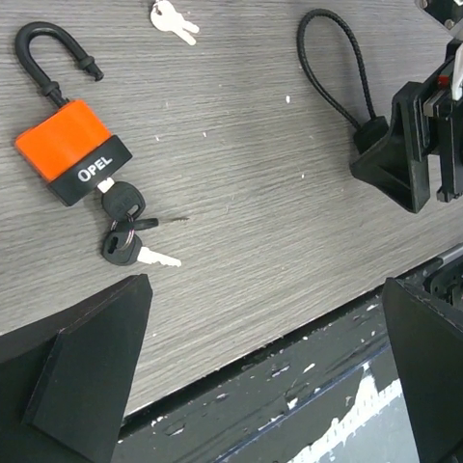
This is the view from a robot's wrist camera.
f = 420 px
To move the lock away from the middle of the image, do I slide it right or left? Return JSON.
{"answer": "left"}
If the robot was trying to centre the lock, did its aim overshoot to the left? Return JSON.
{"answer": "no"}
